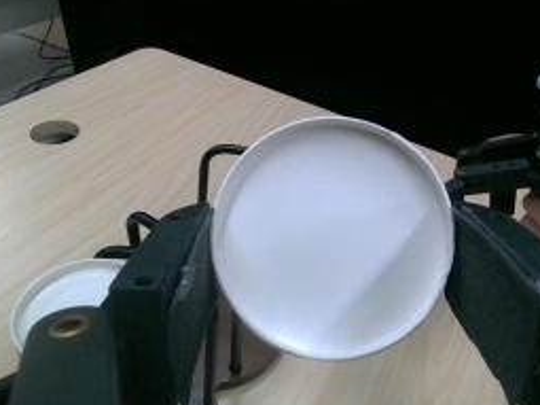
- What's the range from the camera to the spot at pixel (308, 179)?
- ~9.4 centimetres
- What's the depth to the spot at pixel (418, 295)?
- ~8.7 centimetres
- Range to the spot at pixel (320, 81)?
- ~101.9 centimetres
